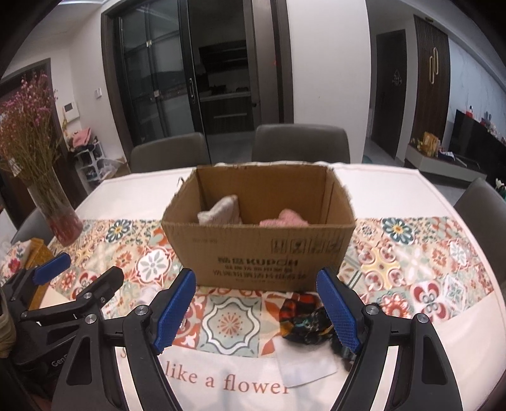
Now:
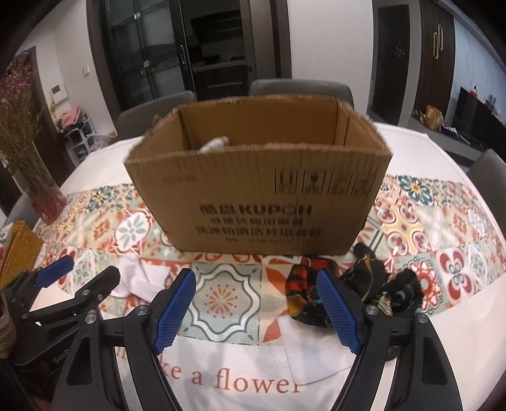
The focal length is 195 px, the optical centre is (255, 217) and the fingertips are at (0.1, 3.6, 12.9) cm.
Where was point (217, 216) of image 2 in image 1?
[230, 264]
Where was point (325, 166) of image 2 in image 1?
[306, 237]
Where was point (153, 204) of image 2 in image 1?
[182, 253]
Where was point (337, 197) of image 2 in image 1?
[315, 254]
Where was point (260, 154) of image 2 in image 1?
[262, 230]
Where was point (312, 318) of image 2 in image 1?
[298, 337]
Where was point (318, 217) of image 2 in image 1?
[303, 267]
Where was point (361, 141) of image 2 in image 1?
[339, 207]
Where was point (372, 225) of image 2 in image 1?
[352, 266]
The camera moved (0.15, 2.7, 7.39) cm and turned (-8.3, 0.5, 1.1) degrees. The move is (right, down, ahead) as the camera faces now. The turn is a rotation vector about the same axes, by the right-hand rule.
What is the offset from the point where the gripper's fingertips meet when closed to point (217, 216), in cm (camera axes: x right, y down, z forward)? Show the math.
Same point in image 1: (230, 264)
Lens distortion: too large to triangulate
Estimated depth ≈ 18.4 cm
Right of the camera = (x − centre x) × depth ÷ focal length = (217 − 255) × 18.4 ÷ 195 = -3.6 cm
Down from the camera = (y − centre y) × depth ÷ focal length = (216 − 217) × 18.4 ÷ 195 = -0.1 cm
Offset = (right, down, depth) − fingertips = (-3.6, -0.1, 18.4) − (0.1, 3.6, 12.9) = (-3.7, -3.7, 5.5) cm
Is that point where the fingertips would close? no
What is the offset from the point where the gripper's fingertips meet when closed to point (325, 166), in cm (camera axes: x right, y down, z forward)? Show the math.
Same point in image 1: (306, 237)
Lens distortion: too large to triangulate
Estimated depth ≈ 13.0 cm
Right of the camera ≈ 5.0 cm
Down from the camera ≈ -3.7 cm
Offset = (right, down, depth) − fingertips = (5.0, -3.7, 13.0) − (0.1, 3.6, 12.9) = (4.9, -7.3, 0.1) cm
Is that point where the fingertips would close? no
